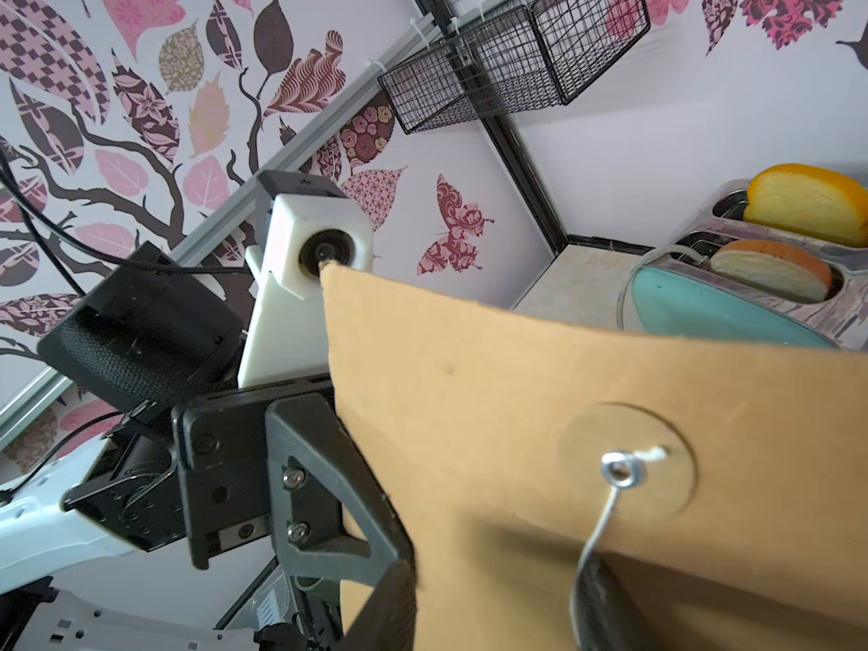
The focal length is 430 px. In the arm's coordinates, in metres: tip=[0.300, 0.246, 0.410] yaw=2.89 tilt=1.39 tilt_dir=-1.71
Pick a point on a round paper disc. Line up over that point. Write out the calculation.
Round paper disc: pixel (627, 463)
Spot straight below the gripper: (528, 609)
Error right in the picture ≈ 0.038 m
Error up in the picture ≈ 0.005 m
Picture right, in the arm's axes = (cos(yaw), sin(yaw)) = (cos(2.89), sin(2.89)) = (-0.969, 0.249)
Picture up, in the arm's axes = (-sin(yaw), cos(yaw)) = (-0.249, -0.969)
Move = error right × picture right + error up × picture up = 0.038 × (-0.969, 0.249) + 0.005 × (-0.249, -0.969) = (-0.038, 0.005) m
Goal = tip + move = (0.300, 0.246) + (-0.038, 0.005) = (0.262, 0.251) m
Length of the move = √((-0.038)² + 0.005²) = 0.038 m
Lined up before the move (within 0.02 m)? 0.038 ≥ 0.02, so no
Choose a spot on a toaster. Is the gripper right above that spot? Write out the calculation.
Toaster: pixel (826, 308)
Spot straight below the gripper: (528, 609)
Error right in the picture ≈ 0.171 m
Error up in the picture ≈ 0.217 m
Picture right, in the arm's axes = (cos(yaw), sin(yaw)) = (cos(2.89), sin(2.89)) = (-0.969, 0.249)
Picture up, in the arm's axes = (-sin(yaw), cos(yaw)) = (-0.249, -0.969)
Move = error right × picture right + error up × picture up = 0.171 × (-0.969, 0.249) + 0.217 × (-0.249, -0.969) = (-0.220, -0.168) m
Goal = tip + move = (0.300, 0.246) + (-0.220, -0.168) = (0.080, 0.078) m
Length of the move = √((-0.220)² + (-0.168)²) = 0.277 m
Lined up (within 0.02 m)? 0.277 ≥ 0.02, so no
